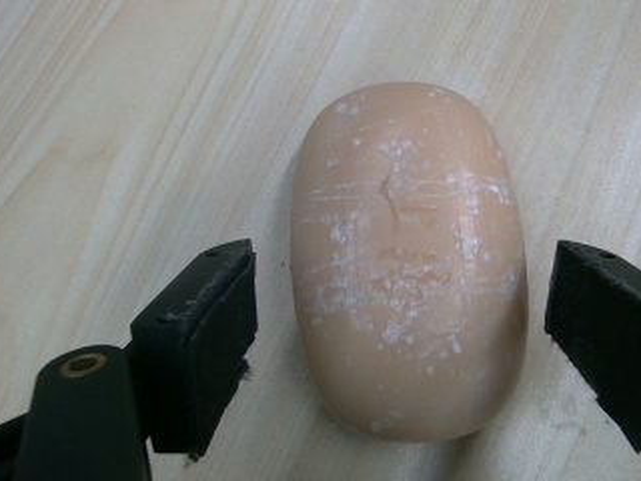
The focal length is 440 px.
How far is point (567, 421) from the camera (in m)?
0.117
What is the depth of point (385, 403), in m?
0.097
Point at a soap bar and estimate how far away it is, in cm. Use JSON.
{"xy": [405, 261], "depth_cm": 10.0}
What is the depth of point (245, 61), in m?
0.141
